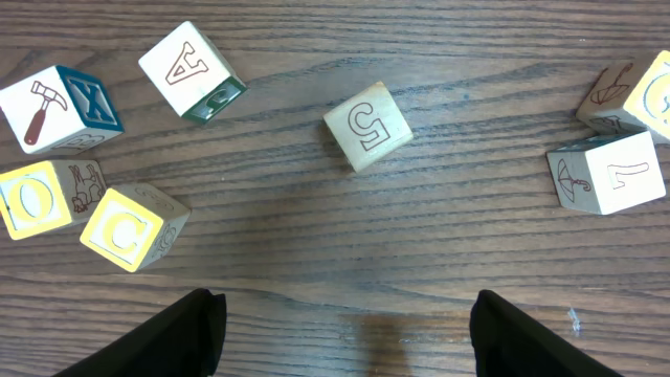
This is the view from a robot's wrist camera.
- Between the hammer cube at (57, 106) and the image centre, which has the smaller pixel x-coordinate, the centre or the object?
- The object
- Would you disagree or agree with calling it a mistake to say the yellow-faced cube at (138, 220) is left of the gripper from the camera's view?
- Disagree
